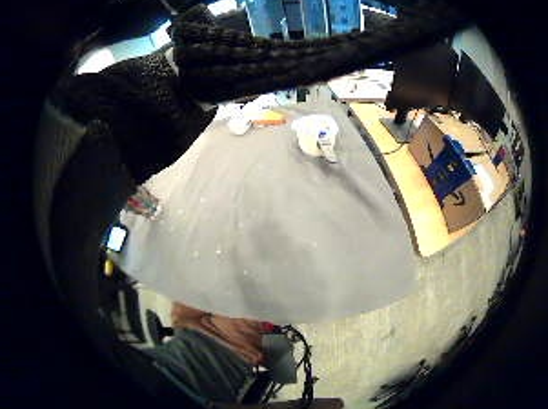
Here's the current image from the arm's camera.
- How far back from the lens is the spot at pixel x=206, y=189?
- Roughly 390 millimeters.
- How much distance lies between the spot at pixel x=206, y=189 and the spot at pixel x=323, y=244, point to point?
- Roughly 342 millimeters.
- Okay, the spot at pixel x=259, y=199 versus the spot at pixel x=301, y=315: which one's closer to the camera?
- The spot at pixel x=301, y=315.
